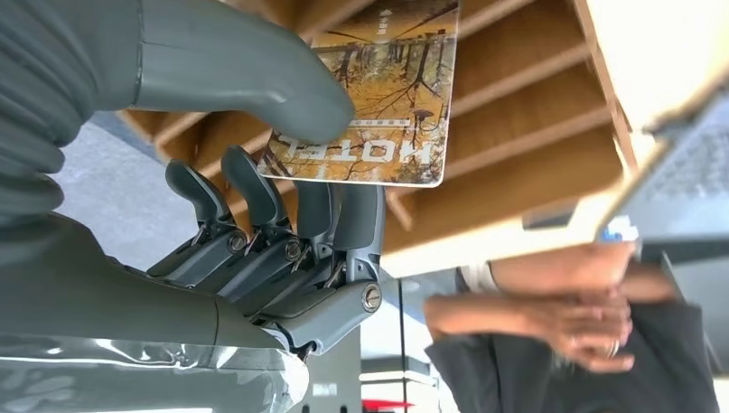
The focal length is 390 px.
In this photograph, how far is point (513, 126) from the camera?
17.8 cm

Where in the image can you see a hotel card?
(379, 101)

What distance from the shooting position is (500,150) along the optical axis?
178 mm

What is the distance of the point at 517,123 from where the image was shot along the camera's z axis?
0.581ft

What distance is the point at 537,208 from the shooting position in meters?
0.181
